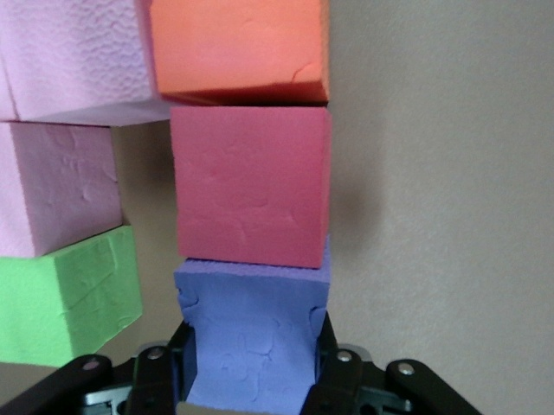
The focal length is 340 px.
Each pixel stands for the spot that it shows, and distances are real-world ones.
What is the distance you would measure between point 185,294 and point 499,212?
0.506ft

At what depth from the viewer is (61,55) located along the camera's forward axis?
0.410 ft

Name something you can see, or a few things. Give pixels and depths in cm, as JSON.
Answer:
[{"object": "purple block", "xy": [250, 336], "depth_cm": 13.1}, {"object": "red block", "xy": [250, 196], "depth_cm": 12.3}, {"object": "orange block", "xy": [238, 47], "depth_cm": 11.5}, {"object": "green block", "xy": [65, 298], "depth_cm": 15.8}]

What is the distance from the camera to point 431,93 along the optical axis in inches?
6.32

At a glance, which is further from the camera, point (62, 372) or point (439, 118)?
point (439, 118)

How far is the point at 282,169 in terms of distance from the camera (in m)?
0.119

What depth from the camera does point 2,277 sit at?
157 millimetres

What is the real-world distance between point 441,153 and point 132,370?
164 mm

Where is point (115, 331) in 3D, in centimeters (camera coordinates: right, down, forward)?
(-9.4, 6.9, 19.2)

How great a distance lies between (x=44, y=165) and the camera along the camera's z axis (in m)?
0.152

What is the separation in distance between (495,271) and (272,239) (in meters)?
0.126

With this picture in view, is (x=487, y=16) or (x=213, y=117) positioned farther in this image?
(x=487, y=16)

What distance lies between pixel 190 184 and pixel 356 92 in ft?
0.314

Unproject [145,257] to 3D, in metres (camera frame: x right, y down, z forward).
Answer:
(-0.083, 0.029, 0.207)

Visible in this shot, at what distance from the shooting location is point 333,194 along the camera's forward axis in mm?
179

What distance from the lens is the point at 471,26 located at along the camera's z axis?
152mm

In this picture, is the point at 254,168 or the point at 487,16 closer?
the point at 254,168

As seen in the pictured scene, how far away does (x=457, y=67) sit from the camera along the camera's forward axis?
0.156 metres
